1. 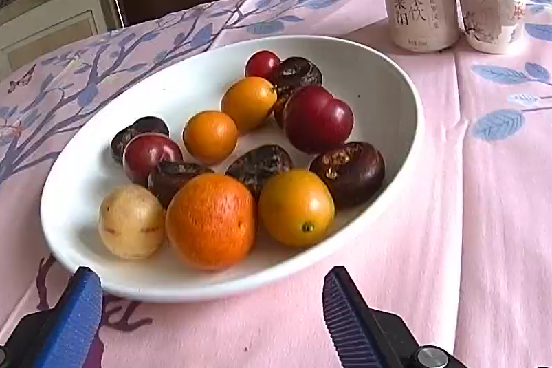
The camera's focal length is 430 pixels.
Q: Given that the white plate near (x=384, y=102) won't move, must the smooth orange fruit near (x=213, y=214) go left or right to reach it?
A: right
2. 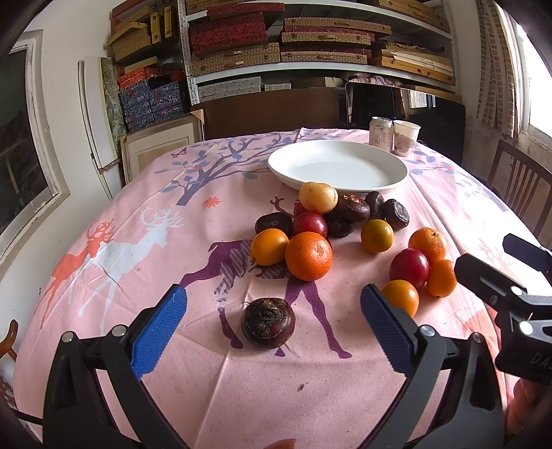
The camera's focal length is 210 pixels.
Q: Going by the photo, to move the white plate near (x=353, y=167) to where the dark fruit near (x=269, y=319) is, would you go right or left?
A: left
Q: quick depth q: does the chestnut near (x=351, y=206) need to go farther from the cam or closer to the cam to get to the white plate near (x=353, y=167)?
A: farther
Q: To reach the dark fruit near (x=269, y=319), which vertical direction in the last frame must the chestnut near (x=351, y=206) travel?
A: down
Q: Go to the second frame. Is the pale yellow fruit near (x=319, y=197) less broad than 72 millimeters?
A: yes
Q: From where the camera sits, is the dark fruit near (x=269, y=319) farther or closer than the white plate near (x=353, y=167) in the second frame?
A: closer
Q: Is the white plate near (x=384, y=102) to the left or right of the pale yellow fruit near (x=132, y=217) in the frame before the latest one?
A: right
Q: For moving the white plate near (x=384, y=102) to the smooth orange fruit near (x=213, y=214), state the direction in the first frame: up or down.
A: down
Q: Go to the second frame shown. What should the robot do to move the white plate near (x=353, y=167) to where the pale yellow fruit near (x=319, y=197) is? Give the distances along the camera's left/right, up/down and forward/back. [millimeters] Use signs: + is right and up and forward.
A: (-111, -87, -169)
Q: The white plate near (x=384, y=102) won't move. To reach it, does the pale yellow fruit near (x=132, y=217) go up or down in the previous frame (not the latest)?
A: up
